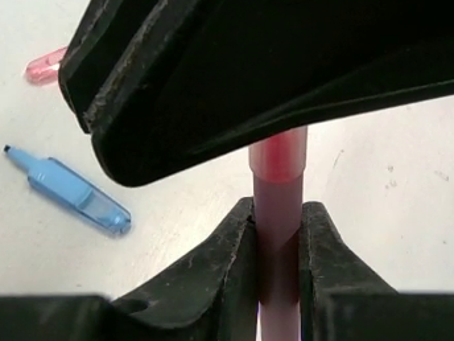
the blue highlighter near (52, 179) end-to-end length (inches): 4.7
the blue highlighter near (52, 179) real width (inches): 1.0
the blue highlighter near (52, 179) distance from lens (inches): 15.4
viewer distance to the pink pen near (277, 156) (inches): 4.3
